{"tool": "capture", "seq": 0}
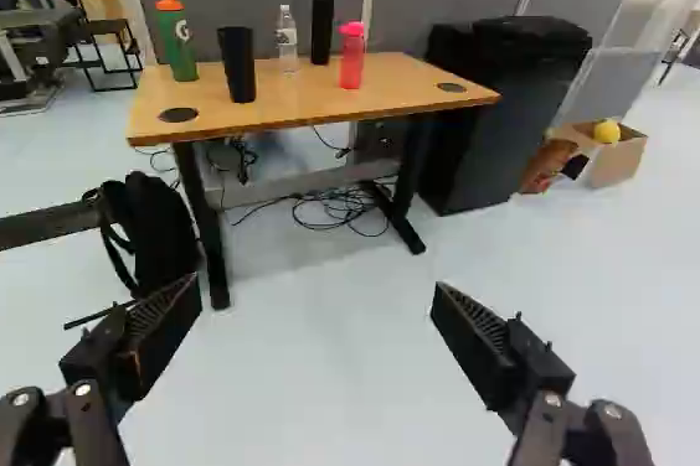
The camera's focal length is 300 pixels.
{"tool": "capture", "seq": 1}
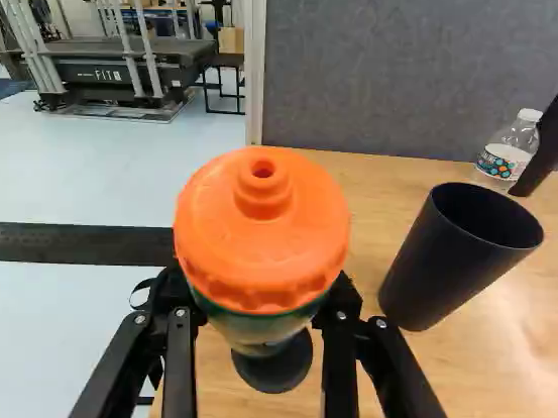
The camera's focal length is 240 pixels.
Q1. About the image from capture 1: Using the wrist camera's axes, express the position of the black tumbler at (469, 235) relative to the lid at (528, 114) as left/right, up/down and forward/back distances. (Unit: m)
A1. 0.240 m to the left, then 0.167 m down, then 0.161 m back

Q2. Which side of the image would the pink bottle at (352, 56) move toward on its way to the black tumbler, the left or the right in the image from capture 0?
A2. left

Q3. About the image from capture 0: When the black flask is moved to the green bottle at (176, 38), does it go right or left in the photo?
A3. left

